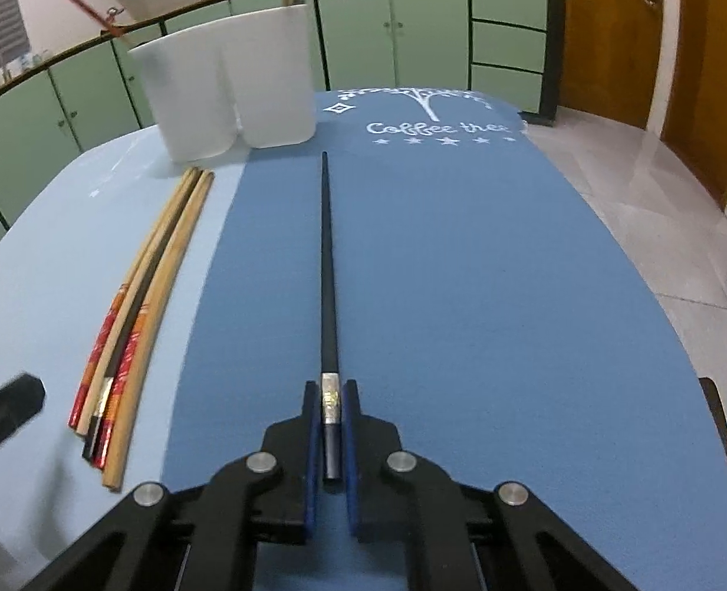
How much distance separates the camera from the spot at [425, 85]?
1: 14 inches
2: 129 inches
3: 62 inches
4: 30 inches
3

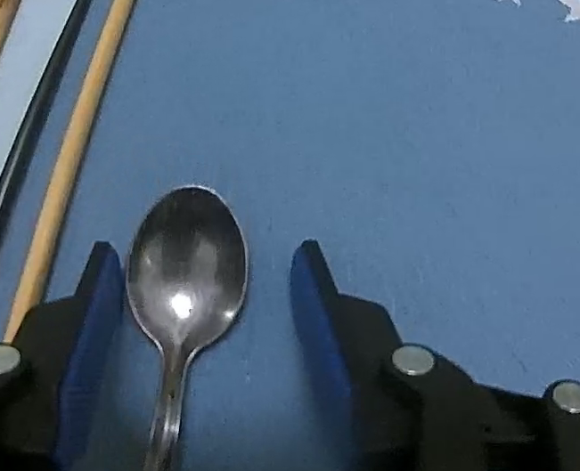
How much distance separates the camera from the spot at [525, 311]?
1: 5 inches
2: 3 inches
1

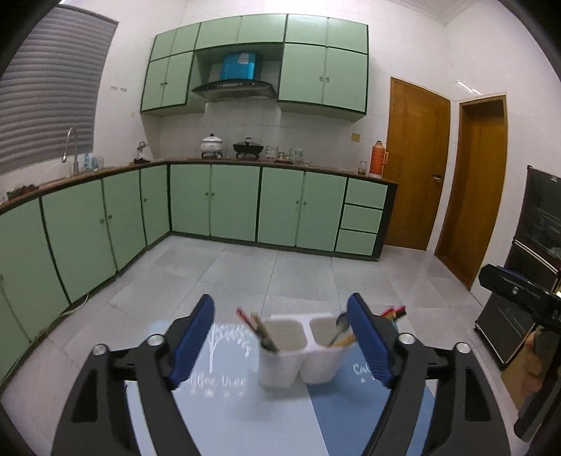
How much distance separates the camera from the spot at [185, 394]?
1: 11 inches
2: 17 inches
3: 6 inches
1

